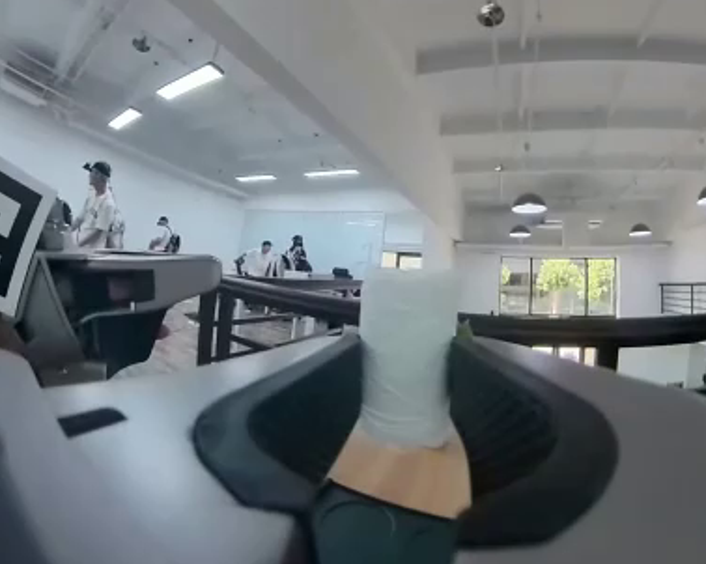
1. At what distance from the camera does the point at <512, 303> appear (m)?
5.318 m
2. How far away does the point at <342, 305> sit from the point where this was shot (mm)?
979 mm
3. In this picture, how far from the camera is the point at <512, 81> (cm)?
249.8 cm
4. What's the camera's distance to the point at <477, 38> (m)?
2.033 m
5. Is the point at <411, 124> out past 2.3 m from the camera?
yes
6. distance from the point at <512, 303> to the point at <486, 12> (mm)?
5360 mm
